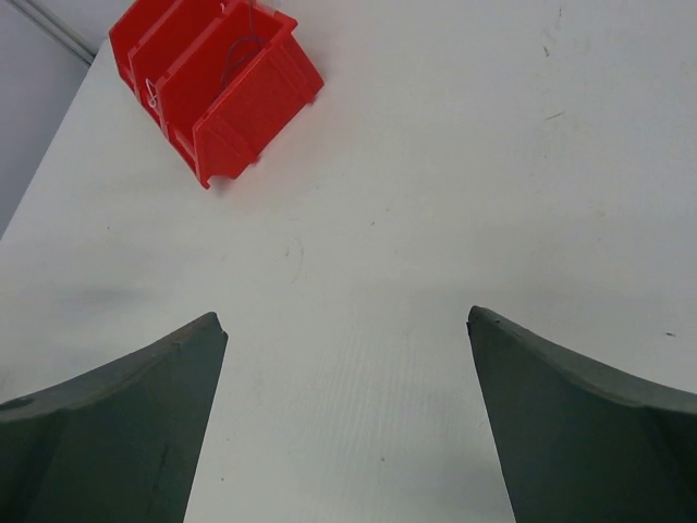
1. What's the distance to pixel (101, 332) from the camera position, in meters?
0.466 meters
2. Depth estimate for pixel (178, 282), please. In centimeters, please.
44.3 centimeters
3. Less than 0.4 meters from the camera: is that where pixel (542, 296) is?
yes
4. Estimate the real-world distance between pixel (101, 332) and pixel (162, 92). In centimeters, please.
27.7 centimeters
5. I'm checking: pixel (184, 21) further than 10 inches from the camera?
yes
